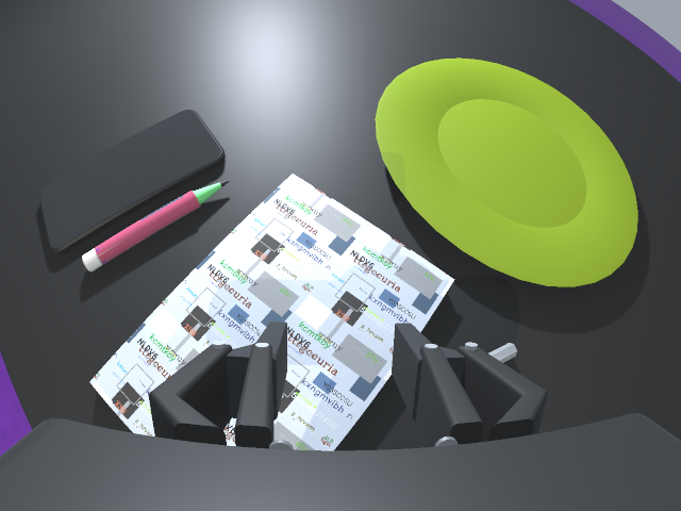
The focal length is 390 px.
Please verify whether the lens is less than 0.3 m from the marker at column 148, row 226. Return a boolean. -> true
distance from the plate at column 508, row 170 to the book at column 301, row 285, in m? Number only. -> 0.187
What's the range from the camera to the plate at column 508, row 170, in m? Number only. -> 0.281
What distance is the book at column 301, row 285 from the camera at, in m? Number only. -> 0.217
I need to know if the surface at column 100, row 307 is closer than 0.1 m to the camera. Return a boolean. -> false
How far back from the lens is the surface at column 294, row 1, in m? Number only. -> 0.398
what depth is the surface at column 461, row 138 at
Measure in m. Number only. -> 0.293
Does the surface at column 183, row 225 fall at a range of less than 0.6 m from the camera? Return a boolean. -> true
